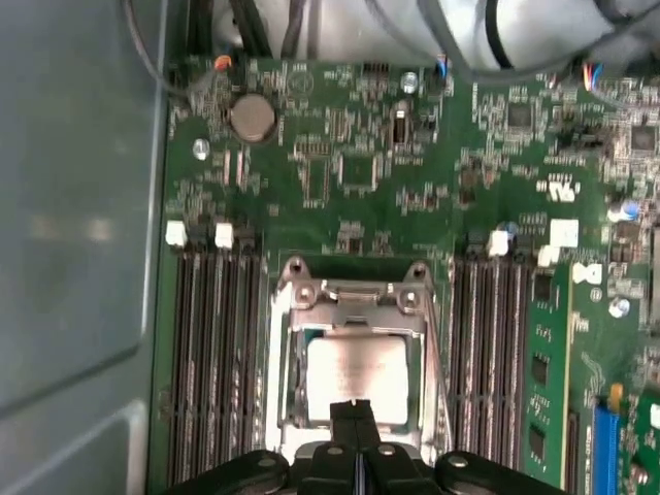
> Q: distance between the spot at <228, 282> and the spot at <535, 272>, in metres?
About 0.134 metres
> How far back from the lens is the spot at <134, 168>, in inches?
About 6.5 inches
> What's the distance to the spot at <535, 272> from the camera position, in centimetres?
About 17.5 centimetres
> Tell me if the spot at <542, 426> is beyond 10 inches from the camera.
No
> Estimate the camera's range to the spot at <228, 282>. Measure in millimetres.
About 183 millimetres
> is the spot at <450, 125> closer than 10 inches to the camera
Yes
